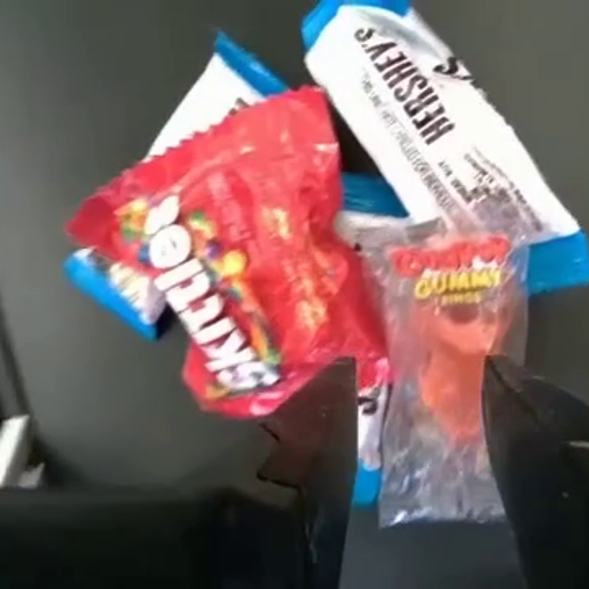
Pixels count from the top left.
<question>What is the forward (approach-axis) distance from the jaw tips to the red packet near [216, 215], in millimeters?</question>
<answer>28 mm ahead.</answer>
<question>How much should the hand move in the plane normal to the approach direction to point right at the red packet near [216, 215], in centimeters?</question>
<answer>Move 4.8 cm to the left and 2.8 cm up.</answer>
